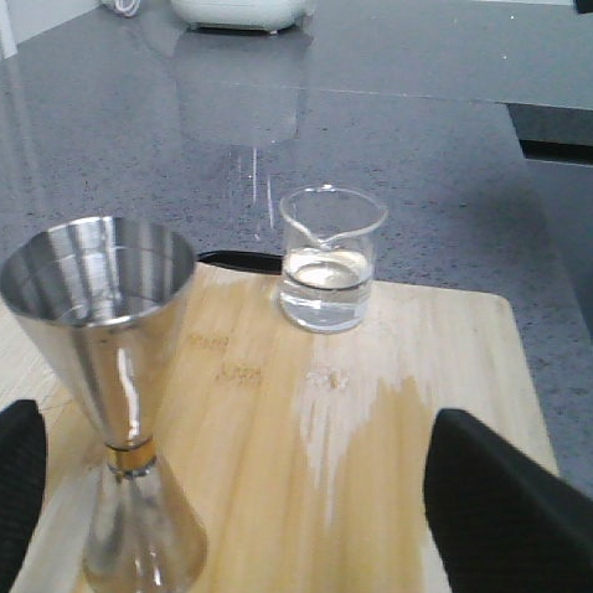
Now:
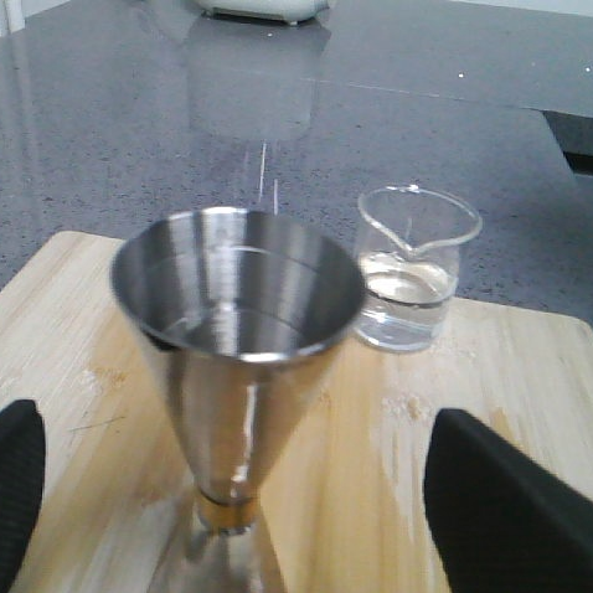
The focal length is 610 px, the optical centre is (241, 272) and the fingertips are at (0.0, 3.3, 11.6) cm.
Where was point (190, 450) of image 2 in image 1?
[85, 406]
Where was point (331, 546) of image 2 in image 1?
[246, 495]
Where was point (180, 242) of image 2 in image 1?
[61, 248]
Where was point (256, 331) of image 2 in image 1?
[129, 309]
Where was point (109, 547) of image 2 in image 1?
[58, 502]
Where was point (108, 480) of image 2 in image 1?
[61, 451]
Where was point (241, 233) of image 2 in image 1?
[111, 236]
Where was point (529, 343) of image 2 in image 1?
[448, 318]
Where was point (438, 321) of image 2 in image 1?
[359, 303]
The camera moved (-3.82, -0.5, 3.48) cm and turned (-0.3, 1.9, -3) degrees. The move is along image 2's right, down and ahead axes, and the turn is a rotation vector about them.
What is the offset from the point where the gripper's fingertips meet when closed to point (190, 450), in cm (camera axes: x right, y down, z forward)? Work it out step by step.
Match in image 1: (85, 406)
Lens distortion: small
Corrected for the turn = (85, 406) rotated by (0.3, -1.9, 3) degrees = (57, 395)
Shift in x = 57 - 190 = -133 px
Pixels from centre = 57 - 241 = -184 px
Depth = (focal length * move right - pixels from centre * move ahead) / shift = (610 * (-3.82) - (-184) * 3.48) / (-133) = (-2330.2 - (-640.32)) / (-133) = -1689.88 / (-133) = 12.7 cm
Right of the camera = (x - centre x) * depth / focal length = (190 - 241) * 12.7 / 610 = -1.1 cm
Down from the camera = (y - centre y) * depth / focal length = (450 - 272) * 12.7 / 610 = 3.7 cm
Offset = (right, down, depth) - fingertips = (-1.1, 3.7, 12.7) - (0.0, 3.3, 11.6) = (-1.1, 0.4, 1.1) cm
Would closing now pinch that exact spot? maybe
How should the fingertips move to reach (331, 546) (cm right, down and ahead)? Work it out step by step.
Match in image 1: (246, 495)
Lens distortion: small
Corrected for the turn = (246, 495) rotated by (0.3, -1.9, 3) degrees = (214, 491)
Shift in x = 214 - 331 = -117 px
Pixels from centre = 214 - 241 = -27 px
Depth = (focal length * move right - pixels from centre * move ahead) / shift = (610 * (-3.82) - (-27) * 3.48) / (-117) = (-2330.2 - (-93.96)) / (-117) = -2236.24 / (-117) = 19.1 cm
Right of the camera = (x - centre x) * depth / focal length = (331 - 241) * 19.1 / 610 = 2.8 cm
Down from the camera = (y - centre y) * depth / focal length = (546 - 272) * 19.1 / 610 = 8.6 cm
Offset = (right, down, depth) - fingertips = (2.8, 8.6, 19.1) - (0.0, 3.3, 11.6) = (2.8, 5.3, 7.5) cm
Would closing now pinch that exact spot? no
